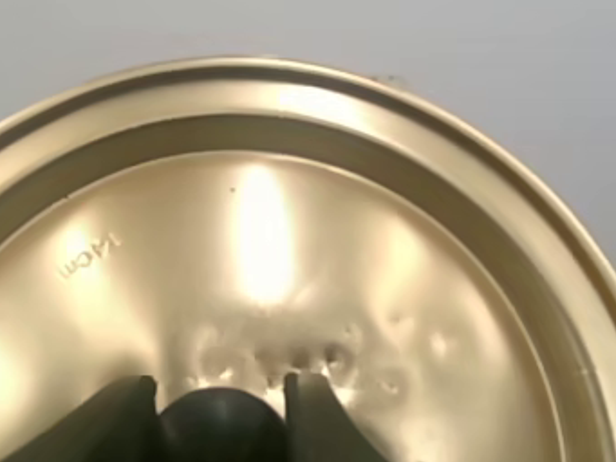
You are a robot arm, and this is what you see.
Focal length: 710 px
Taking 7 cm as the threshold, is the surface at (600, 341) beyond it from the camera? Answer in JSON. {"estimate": true}
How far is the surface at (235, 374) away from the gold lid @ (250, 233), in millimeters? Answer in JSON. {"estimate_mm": 30}
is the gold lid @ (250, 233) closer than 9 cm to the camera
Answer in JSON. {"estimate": false}
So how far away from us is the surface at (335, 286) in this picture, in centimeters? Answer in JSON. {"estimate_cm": 14.7}
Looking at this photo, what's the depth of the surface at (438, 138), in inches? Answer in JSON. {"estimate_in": 5.9}
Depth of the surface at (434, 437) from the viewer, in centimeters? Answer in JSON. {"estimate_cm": 14.2}
